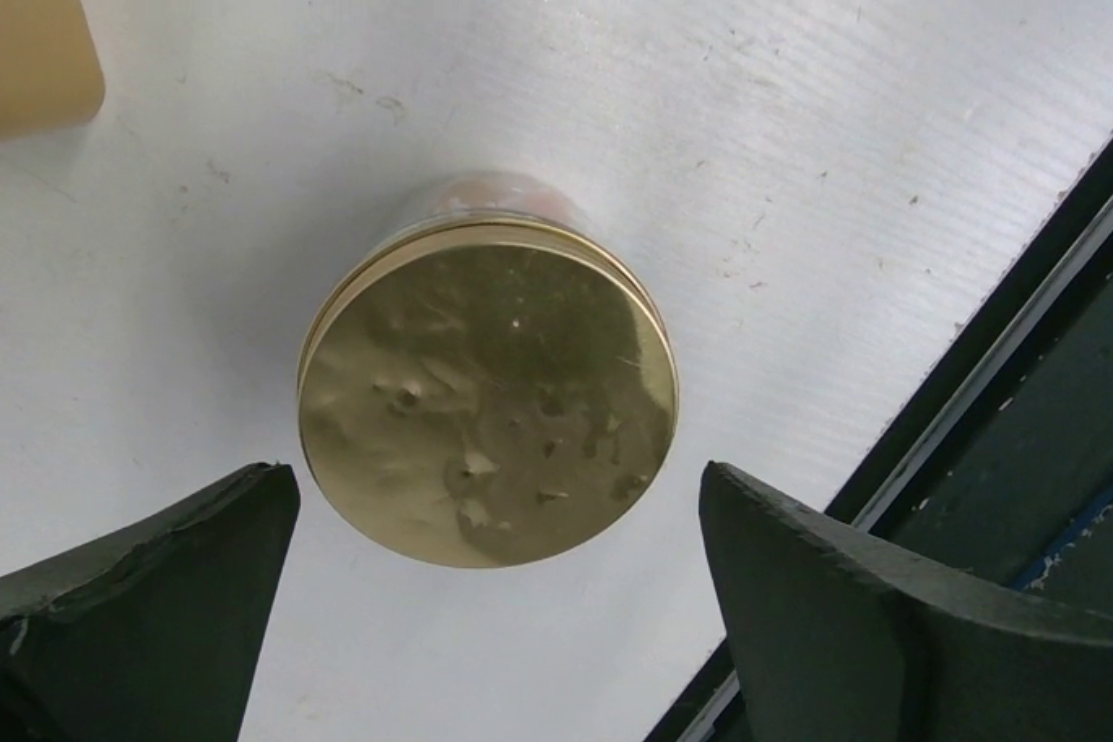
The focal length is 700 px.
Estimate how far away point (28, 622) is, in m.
0.07
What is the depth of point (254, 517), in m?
0.12
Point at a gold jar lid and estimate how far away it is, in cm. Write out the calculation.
Location: (488, 372)
Edges: (299, 390), (676, 390)
Span in the image = 676 - 299 = 377 px
Physical span: about 8.0 cm
Distance = focal length * physical span / span in the image = 700 * 8.0 / 377 = 14.9 cm
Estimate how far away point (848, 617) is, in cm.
8.4
